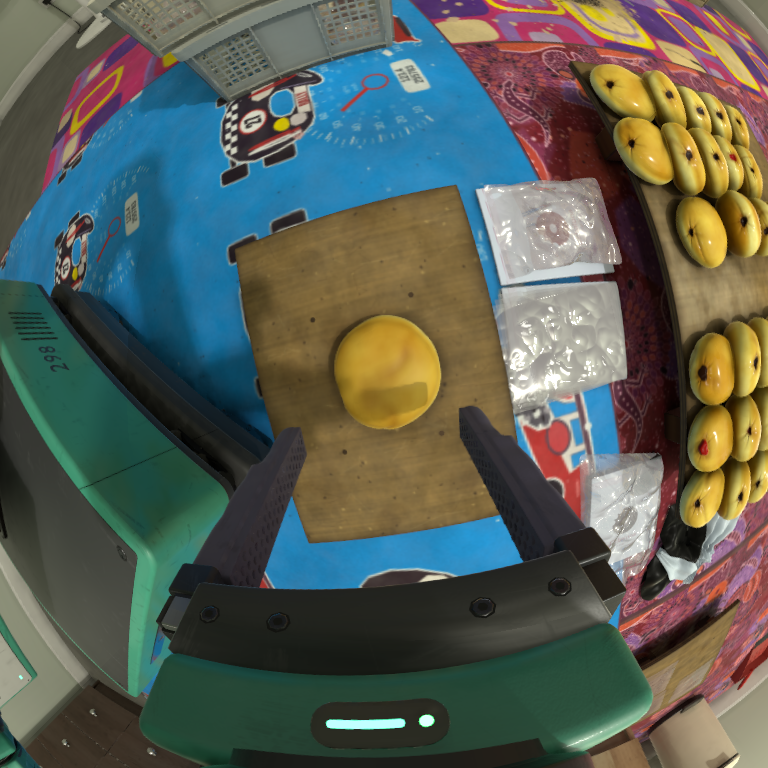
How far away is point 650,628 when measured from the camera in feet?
1.15

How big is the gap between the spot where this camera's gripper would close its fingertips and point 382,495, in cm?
11.9

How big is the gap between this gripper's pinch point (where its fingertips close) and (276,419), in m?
0.14

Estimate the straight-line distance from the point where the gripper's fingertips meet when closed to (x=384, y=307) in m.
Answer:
0.12

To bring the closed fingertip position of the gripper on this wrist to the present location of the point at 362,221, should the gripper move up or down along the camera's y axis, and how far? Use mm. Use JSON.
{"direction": "up", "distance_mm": 155}

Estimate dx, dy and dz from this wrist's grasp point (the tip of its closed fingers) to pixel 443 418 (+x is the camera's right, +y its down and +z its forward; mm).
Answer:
(48, 2, 85)

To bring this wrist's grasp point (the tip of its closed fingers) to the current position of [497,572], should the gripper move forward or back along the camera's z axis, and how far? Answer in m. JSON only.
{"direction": "back", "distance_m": 0.113}

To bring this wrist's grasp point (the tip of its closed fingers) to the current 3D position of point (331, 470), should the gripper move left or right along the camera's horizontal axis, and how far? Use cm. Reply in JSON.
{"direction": "left", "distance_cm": 4.3}

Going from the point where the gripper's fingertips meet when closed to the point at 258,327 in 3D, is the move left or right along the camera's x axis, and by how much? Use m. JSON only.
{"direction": "left", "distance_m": 0.104}

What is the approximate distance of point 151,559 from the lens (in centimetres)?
13.8

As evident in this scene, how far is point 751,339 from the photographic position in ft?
0.55

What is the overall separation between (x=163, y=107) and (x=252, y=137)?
10.71 inches

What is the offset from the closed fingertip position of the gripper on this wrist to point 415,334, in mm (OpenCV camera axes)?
(23, -58, 54)

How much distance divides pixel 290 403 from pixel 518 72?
53.0 centimetres

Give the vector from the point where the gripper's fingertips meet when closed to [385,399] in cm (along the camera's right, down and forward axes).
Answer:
(0.3, -1.5, 5.2)

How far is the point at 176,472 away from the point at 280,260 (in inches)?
7.47

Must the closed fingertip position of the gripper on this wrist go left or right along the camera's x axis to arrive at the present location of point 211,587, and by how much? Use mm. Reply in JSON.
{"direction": "left", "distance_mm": 35}

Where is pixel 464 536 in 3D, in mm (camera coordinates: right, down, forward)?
(99, 187, 364)

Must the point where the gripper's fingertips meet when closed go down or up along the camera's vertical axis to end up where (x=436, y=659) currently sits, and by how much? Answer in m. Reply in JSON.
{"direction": "down", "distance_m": 0.018}

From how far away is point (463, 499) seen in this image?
257 millimetres
